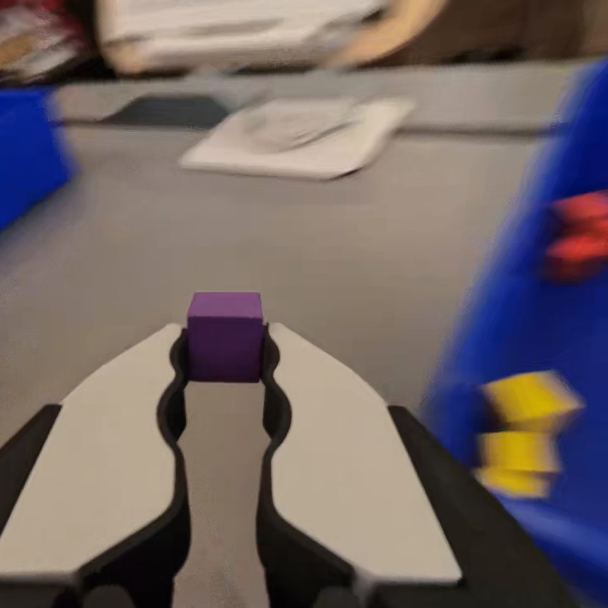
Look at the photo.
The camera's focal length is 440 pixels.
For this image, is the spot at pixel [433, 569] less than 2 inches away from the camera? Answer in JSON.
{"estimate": false}
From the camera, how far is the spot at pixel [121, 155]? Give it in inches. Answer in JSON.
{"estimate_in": 24.1}
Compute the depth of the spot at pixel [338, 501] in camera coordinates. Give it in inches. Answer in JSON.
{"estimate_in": 2.8}
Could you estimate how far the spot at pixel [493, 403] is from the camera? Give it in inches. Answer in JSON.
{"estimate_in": 9.9}
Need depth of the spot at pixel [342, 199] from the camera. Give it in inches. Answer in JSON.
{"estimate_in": 17.9}
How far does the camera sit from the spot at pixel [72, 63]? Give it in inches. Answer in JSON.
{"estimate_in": 50.3}
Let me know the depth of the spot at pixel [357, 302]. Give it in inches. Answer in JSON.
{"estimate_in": 13.6}
